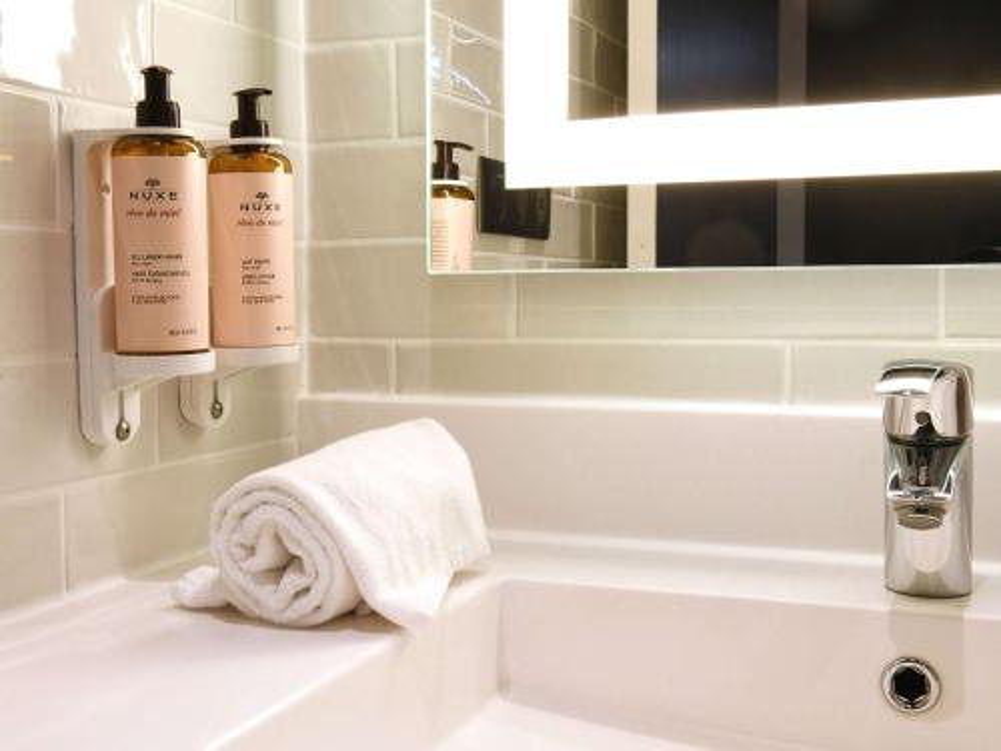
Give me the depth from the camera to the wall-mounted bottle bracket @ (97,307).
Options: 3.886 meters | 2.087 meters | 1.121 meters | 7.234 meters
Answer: 1.121 meters
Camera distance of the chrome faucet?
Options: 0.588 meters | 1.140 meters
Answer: 1.140 meters
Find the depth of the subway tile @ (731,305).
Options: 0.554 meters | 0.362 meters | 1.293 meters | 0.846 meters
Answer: 1.293 meters
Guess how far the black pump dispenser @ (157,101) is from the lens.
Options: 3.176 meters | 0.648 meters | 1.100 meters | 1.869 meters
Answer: 1.100 meters
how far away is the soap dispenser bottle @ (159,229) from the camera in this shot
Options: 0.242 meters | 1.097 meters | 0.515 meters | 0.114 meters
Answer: 1.097 meters
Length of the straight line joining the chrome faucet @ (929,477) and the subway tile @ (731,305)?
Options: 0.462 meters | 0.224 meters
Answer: 0.224 meters
